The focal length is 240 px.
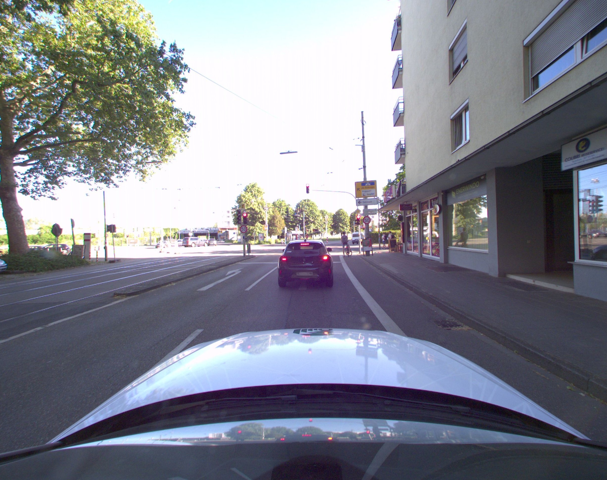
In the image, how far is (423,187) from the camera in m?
9.68

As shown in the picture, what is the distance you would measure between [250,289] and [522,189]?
330 inches

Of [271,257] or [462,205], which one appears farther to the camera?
[271,257]

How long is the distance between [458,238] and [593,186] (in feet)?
18.9

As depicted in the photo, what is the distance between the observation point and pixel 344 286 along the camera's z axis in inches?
287

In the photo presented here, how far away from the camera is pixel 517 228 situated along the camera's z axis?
6815 millimetres

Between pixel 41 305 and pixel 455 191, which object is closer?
pixel 41 305

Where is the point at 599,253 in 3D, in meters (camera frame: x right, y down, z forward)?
(5.66, 0.25, 4.45)

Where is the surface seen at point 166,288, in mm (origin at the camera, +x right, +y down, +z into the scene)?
(-4217, 1471, 7596)

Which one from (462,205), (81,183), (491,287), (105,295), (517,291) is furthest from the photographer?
(81,183)

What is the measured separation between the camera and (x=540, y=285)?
561cm

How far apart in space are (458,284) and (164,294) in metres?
7.89

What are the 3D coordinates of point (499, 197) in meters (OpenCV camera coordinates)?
(5.73, -1.23, 6.86)

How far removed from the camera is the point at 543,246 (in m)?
6.95

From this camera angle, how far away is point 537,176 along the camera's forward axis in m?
6.72

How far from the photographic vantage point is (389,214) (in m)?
39.8

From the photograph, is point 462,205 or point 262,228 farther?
point 262,228

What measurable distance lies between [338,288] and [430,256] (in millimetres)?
7486

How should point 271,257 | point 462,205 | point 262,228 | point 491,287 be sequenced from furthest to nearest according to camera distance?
point 262,228
point 271,257
point 462,205
point 491,287

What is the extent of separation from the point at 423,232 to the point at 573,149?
8995 millimetres

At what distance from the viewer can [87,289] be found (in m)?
7.64

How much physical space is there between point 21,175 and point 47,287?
52.4 feet

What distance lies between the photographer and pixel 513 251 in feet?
22.5
